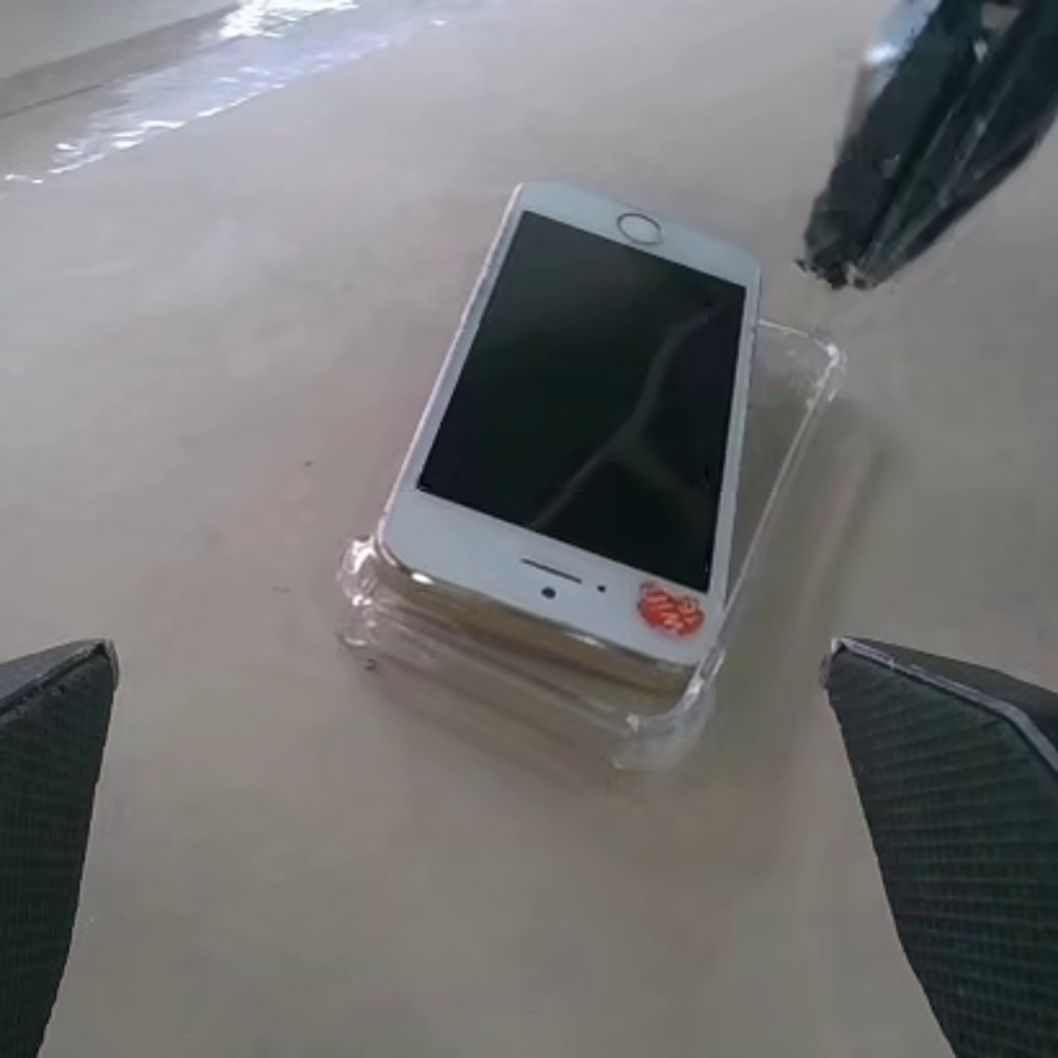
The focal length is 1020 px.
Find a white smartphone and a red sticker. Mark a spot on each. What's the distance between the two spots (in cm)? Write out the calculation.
White smartphone: at (570, 477), depth ≈ 17.4 cm
Red sticker: at (673, 613), depth ≈ 16.0 cm
Offset across the image ≈ 2.7 cm
Depth offset = 17.4 - 16.0 = 1.4 cm
Total distance = √(offset across the image² + depth offset²) = √(2.7² + 1.4²) = 3.0 cm
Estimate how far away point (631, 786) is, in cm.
14.4
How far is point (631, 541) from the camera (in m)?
0.17
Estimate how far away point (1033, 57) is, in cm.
17.6
